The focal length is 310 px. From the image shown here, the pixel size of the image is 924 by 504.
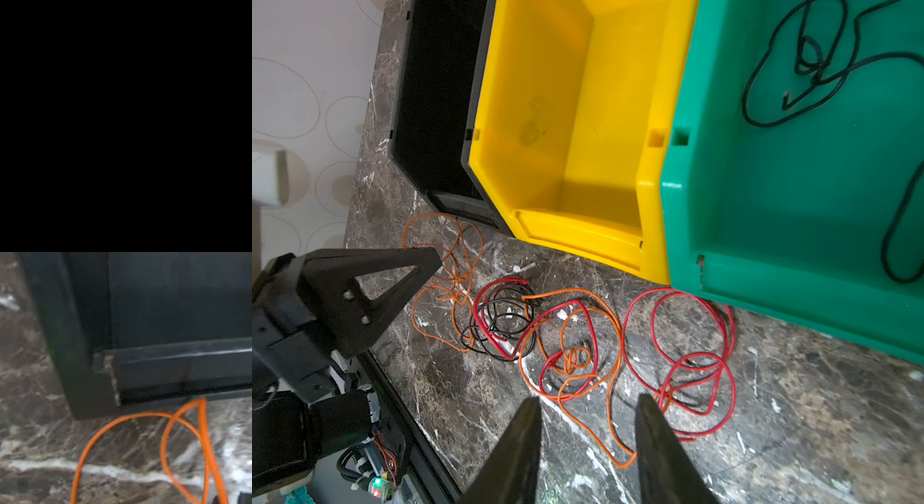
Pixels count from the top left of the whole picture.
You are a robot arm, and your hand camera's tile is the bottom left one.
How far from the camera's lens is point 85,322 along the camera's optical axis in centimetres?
9.2

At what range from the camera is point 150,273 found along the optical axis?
0.14m

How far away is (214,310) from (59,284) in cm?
8.5

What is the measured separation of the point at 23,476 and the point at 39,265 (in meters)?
0.10

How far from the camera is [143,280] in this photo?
0.474 ft

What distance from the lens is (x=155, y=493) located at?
0.14 m

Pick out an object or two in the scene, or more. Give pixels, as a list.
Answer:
- orange cable (205, 440)

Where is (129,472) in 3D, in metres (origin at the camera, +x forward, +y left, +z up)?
(0.146, -0.003, -0.038)

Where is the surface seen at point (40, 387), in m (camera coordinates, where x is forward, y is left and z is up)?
(0.150, 0.033, -0.003)

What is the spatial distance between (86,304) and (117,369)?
0.02 metres

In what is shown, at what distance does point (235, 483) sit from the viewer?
14.2 centimetres

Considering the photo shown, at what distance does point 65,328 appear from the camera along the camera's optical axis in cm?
8.8

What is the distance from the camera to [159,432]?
0.15 meters

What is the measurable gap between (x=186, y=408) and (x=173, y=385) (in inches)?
1.45

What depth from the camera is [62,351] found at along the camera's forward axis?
94 mm
